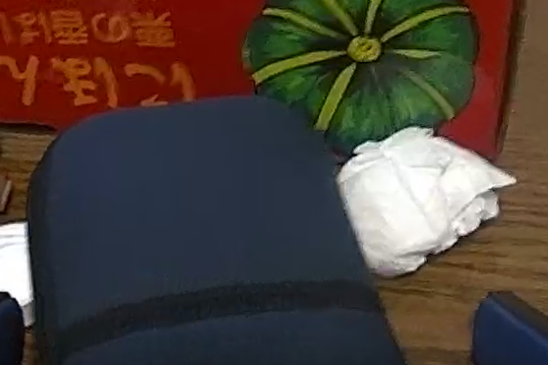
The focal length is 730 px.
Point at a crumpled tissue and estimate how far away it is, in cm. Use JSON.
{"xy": [420, 195], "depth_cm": 16.7}
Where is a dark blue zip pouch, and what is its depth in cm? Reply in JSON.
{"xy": [213, 283], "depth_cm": 12.3}
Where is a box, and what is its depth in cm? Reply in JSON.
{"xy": [105, 47], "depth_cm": 19.8}
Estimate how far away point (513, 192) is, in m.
0.194
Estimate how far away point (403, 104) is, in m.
0.187
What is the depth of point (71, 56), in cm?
20.4
